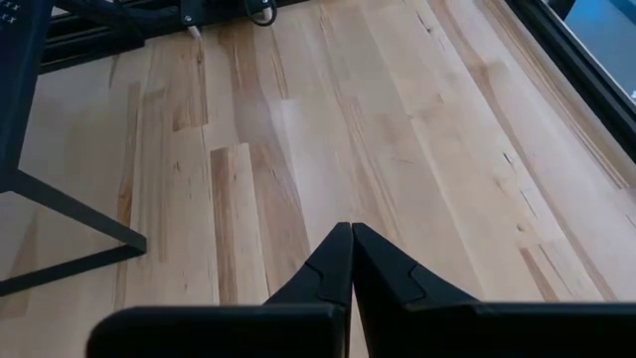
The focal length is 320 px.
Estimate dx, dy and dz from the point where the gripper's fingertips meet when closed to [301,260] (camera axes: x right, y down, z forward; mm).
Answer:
(-31, 55, 186)

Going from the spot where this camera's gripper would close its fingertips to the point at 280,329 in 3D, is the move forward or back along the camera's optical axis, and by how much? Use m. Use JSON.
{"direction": "back", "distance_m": 0.074}

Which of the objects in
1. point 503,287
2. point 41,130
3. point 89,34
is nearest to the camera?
point 503,287

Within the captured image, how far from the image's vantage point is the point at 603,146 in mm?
315

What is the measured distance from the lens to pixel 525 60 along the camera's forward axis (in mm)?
375

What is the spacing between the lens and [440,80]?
374 mm

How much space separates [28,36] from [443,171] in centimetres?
36.2

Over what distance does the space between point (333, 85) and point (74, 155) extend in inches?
12.57

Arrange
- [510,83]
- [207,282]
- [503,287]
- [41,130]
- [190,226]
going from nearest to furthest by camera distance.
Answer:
1. [503,287]
2. [207,282]
3. [190,226]
4. [510,83]
5. [41,130]

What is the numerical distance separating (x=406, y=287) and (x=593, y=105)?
39.3 cm

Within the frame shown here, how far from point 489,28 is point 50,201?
483mm

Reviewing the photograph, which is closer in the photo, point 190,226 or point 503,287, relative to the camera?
point 503,287

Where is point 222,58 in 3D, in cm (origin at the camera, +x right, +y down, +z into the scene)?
(-13.5, -16.2, 42.7)

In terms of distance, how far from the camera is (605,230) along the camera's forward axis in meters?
0.280

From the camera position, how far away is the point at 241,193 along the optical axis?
33.2 centimetres

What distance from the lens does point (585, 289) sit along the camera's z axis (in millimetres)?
260

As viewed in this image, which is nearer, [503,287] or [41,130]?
[503,287]

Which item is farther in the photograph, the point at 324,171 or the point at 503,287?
the point at 324,171

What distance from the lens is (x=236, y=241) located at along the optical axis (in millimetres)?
309

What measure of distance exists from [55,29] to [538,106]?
2.110ft

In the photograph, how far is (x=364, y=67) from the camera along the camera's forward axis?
395mm

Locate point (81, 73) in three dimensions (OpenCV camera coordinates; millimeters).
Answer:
(-336, -148, 443)

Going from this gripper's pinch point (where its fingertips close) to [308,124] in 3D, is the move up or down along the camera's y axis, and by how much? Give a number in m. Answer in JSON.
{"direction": "up", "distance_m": 0.080}

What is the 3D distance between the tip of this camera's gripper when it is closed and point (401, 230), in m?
0.201

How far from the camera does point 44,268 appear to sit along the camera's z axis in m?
0.314

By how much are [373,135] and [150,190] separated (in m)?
0.247

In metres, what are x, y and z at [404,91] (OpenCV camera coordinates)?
(0.094, -0.101, 0.371)
